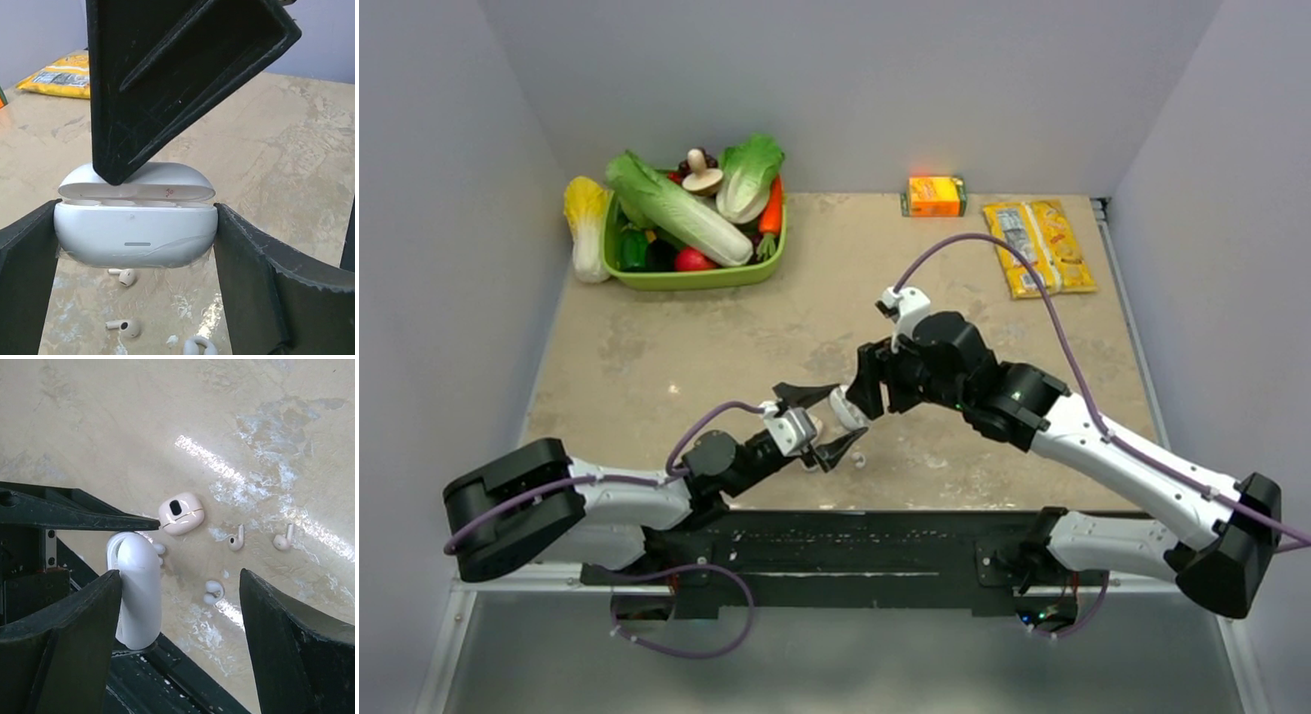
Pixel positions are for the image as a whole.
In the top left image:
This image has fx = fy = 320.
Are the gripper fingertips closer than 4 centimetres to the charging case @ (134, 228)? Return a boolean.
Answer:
true
